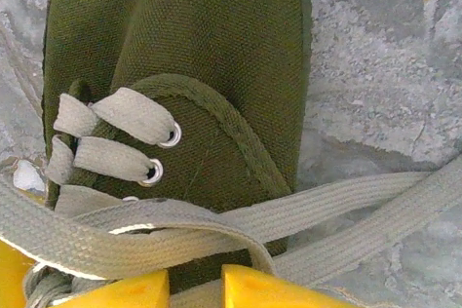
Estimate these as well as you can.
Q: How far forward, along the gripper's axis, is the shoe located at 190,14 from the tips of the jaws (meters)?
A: 0.046 metres
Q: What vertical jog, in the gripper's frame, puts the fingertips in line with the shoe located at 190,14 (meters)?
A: 0.058 metres up
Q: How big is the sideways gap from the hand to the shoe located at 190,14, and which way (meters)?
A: 0.001 metres left
